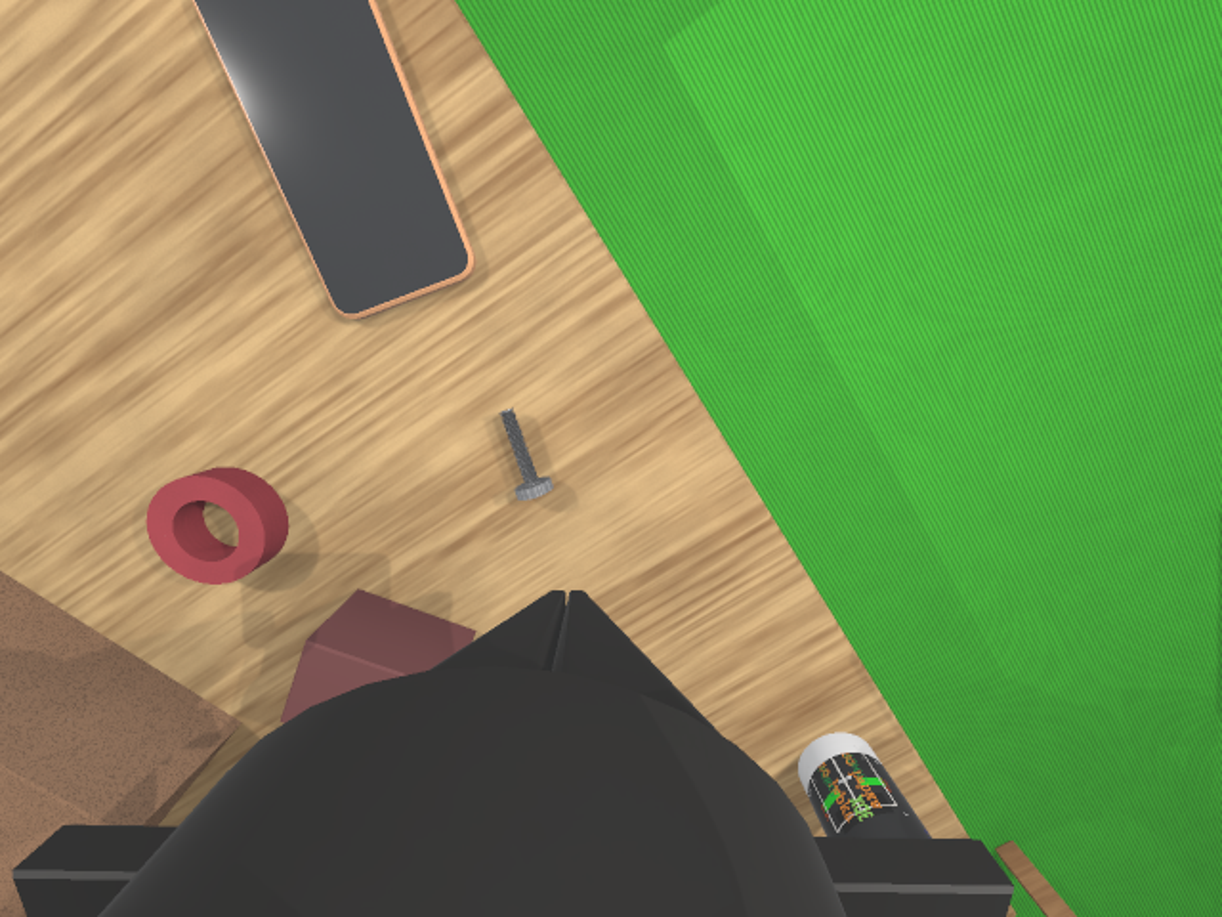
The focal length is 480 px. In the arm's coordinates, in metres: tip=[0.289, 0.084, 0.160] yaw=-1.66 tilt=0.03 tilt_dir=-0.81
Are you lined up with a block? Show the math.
Block: pixel (369, 648)
Going straight down, the gripper lands at: (586, 468)
Gap right in the image ≈ -0.100 m
Gap up in the image ≈ -0.079 m
Image right, in the arm's axes = (cos(yaw), sin(yaw)) = (cos(-1.66), sin(-1.66)) = (-0.089, -0.996)
Image up, in the arm's axes = (-sin(yaw), cos(yaw)) = (0.996, -0.089)
Move = gap right · image right + gap up · image up = -0.100 · (-0.089, -0.996) + (-0.079) · (0.996, -0.089) = (-0.070, 0.107) m
Target = tip + move = (0.289, 0.084) + (-0.070, 0.107) = (0.219, 0.191) m
Distance to move = √((-0.070)² + 0.107²) = 0.128 m
Lined up (within 0.02 m)? 0.128 ≥ 0.02, so no
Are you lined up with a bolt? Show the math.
Bolt: pixel (526, 461)
Going straight down, the gripper lands at: (586, 468)
Gap right in the image ≈ -0.030 m
Gap up in the image ≈ 0.006 m
Image right, in the arm's axes = (cos(yaw), sin(yaw)) = (cos(-1.66), sin(-1.66)) = (-0.089, -0.996)
Image up, in the arm's axes = (-sin(yaw), cos(yaw)) = (0.996, -0.089)
Move = gap right · image right + gap up · image up = -0.030 · (-0.089, -0.996) + 0.006 · (0.996, -0.089) = (0.009, 0.029) m
Target = tip + move = (0.289, 0.084) + (0.009, 0.029) = (0.298, 0.113) m
Distance to move = √(0.009² + 0.029²) = 0.030 m
Lined up (within 0.02 m)? 0.030 ≥ 0.02, so no
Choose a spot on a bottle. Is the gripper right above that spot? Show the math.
Bottle: pixel (854, 791)
Going straight down, the gripper lands at: (586, 468)
Gap right in the image ≈ 0.144 m
Gap up in the image ≈ -0.166 m
Image right, in the arm's axes = (cos(yaw), sin(yaw)) = (cos(-1.66), sin(-1.66)) = (-0.089, -0.996)
Image up, in the arm's axes = (-sin(yaw), cos(yaw)) = (0.996, -0.089)
Move = gap right · image right + gap up · image up = 0.144 · (-0.089, -0.996) + (-0.166) · (0.996, -0.089) = (-0.178, -0.129) m
Target = tip + move = (0.289, 0.084) + (-0.178, -0.129) = (0.111, -0.045) m
Distance to move = √((-0.178)² + (-0.129)²) = 0.220 m
Lined up (within 0.02 m)? 0.220 ≥ 0.02, so no
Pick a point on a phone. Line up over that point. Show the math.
Phone: pixel (344, 146)
Going straight down, the gripper lands at: (586, 468)
Gap right in the image ≈ -0.107 m
Gap up in the image ≈ 0.147 m
Image right, in the arm's axes = (cos(yaw), sin(yaw)) = (cos(-1.66), sin(-1.66)) = (-0.089, -0.996)
Image up, in the arm's axes = (-sin(yaw), cos(yaw)) = (0.996, -0.089)
Move = gap right · image right + gap up · image up = -0.107 · (-0.089, -0.996) + 0.147 · (0.996, -0.089) = (0.156, 0.093) m
Target = tip + move = (0.289, 0.084) + (0.156, 0.093) = (0.445, 0.177) m
Distance to move = √(0.156² + 0.093²) = 0.182 m
Lined up already (within 0.02 m)? 0.182 ≥ 0.02, so no
